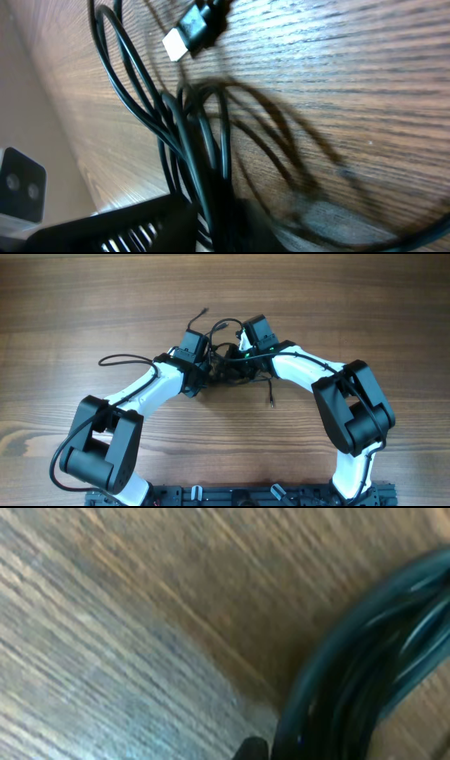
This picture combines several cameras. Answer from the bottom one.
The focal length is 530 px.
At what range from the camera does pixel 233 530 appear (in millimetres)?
91

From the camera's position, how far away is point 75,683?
9.9 centimetres

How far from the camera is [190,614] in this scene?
97 millimetres

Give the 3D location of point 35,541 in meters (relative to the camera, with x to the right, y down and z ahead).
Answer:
(-0.030, -0.015, 0.086)

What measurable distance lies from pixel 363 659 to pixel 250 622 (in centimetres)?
2.5

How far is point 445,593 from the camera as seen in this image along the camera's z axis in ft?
0.33

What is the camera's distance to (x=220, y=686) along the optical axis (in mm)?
105

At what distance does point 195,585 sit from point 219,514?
1.4cm

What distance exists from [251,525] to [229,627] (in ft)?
0.07

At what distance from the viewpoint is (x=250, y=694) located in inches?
4.23

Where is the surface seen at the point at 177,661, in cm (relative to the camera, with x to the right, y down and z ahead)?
(-0.9, 0.5, 10.1)

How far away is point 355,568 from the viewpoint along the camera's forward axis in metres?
0.10

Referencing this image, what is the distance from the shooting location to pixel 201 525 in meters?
0.09

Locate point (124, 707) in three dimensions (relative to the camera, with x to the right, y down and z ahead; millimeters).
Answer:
(-19, 14, 103)

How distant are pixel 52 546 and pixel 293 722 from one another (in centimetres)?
5.6

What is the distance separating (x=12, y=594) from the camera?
0.09m

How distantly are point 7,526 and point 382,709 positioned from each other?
3.08 inches

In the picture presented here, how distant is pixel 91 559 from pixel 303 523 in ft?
0.12
